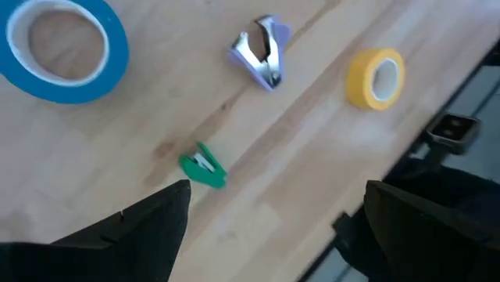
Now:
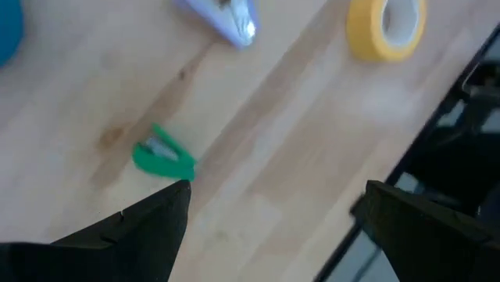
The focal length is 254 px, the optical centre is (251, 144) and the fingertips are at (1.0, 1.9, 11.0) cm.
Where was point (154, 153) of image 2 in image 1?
[197, 164]
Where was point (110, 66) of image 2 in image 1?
[175, 97]
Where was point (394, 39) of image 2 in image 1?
[379, 94]
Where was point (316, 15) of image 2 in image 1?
[324, 71]
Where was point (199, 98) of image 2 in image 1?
[233, 125]
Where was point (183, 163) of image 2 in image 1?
[217, 174]
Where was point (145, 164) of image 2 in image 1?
[190, 172]
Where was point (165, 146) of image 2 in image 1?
[206, 159]
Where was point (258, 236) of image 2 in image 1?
[259, 240]
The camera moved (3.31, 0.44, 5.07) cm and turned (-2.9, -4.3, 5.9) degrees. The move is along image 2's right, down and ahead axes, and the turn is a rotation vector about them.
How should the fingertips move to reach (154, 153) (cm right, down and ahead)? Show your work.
Same point in image 1: (197, 164)
Lens distortion: small
With the camera's turn undone = (197, 164) rotated by (2.9, 4.3, -5.9) degrees = (218, 155)
Shift in x = 218 - 154 = 64 px
Pixels from centre = 218 - 251 = -33 px
Depth = (focal length * move right - pixels from centre * move ahead) / shift = (254 * 3.31 - (-33) * 5.07) / 64 = (840.74 - (-167.31)) / 64 = 1008.05 / 64 = 15.8 cm
Right of the camera = (x - centre x) * depth / focal length = (154 - 251) * 15.8 / 254 = -6.0 cm
Down from the camera = (y - centre y) * depth / focal length = (153 - 144) * 15.8 / 254 = 0.6 cm
Offset = (right, down, depth) - fingertips = (-6.0, 0.6, 15.8) - (1.0, 1.9, 11.0) = (-7.0, -1.3, 4.8) cm
If I closed now, would that point be between the fingertips? no
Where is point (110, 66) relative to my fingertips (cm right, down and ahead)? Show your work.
Same point in image 1: (175, 97)
Lens distortion: small
With the camera's turn undone = (175, 97) rotated by (2.9, 4.3, -5.9) degrees = (190, 92)
Shift in x = 190 - 110 = 80 px
Pixels from centre = 190 - 251 = -61 px
Depth = (focal length * move right - pixels from centre * move ahead) / shift = (254 * 3.31 - (-61) * 5.07) / 80 = (840.74 - (-309.27)) / 80 = 1150.01 / 80 = 14.4 cm
Right of the camera = (x - centre x) * depth / focal length = (110 - 251) * 14.4 / 254 = -8.0 cm
Down from the camera = (y - centre y) * depth / focal length = (66 - 144) * 14.4 / 254 = -4.4 cm
Offset = (right, down, depth) - fingertips = (-8.0, -4.4, 14.4) - (1.0, 1.9, 11.0) = (-9.0, -6.3, 3.4) cm
If I closed now, would that point be between the fingertips? no
